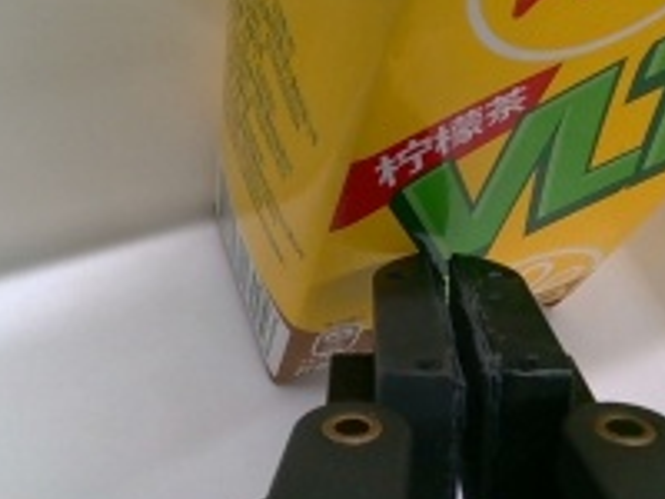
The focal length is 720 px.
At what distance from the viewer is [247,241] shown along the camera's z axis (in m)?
0.124

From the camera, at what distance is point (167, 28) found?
4.44 inches

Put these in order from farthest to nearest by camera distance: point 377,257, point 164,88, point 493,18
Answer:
point 164,88, point 377,257, point 493,18

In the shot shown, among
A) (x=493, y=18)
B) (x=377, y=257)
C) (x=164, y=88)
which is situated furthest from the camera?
(x=164, y=88)

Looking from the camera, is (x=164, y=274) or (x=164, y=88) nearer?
(x=164, y=88)

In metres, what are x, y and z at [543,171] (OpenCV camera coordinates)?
(0.027, -0.010, 0.093)

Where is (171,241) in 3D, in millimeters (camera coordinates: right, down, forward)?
(-32, -1, 148)

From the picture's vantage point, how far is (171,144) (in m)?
0.133

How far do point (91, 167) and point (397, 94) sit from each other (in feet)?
0.249

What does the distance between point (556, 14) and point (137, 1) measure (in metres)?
0.063

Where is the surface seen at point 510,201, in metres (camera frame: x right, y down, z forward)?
(0.022, -0.006, 0.089)

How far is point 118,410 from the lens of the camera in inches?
5.11

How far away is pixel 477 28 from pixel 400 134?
0.014 metres

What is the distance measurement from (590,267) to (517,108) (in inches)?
2.12

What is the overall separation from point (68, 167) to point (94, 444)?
0.158 ft

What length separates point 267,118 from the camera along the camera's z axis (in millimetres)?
96

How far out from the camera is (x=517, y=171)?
0.299ft

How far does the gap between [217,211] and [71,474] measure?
56mm

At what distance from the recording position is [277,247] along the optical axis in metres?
0.105

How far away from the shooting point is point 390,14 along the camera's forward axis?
6.3 cm

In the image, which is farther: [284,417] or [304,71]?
[284,417]

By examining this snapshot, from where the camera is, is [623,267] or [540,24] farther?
[623,267]

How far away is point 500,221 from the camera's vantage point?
3.58 inches
